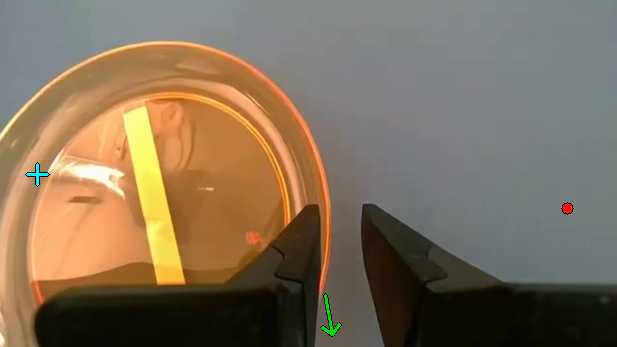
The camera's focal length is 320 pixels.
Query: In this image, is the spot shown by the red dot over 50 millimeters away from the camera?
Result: Yes.
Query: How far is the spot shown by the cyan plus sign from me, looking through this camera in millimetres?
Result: The spot shown by the cyan plus sign sits about 134 millimeters away.
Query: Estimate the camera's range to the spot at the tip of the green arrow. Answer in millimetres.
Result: 119 millimeters from the camera.
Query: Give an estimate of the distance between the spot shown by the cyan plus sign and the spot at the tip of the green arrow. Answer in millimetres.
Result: About 139 millimeters, straight-line.
